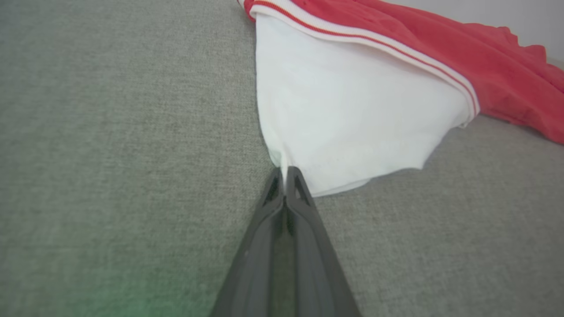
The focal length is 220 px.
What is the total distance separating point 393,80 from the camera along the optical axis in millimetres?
152

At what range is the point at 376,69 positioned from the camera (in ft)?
0.513

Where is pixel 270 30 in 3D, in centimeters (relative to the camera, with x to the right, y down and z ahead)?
(-0.9, -10.2, 15.4)

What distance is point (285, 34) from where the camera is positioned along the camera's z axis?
155 millimetres

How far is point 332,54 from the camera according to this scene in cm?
15.8

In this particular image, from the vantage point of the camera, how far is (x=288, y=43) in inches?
6.07

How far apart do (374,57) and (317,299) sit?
0.552ft

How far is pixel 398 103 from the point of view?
0.141 m

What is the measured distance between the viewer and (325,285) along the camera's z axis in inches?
2.25

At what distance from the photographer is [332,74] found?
151mm

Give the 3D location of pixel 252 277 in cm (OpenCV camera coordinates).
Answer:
(-0.8, 3.0, 5.8)

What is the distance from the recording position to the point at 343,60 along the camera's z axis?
0.514 ft

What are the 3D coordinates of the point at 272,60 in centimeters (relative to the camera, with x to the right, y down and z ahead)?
(-0.7, -7.6, 14.8)
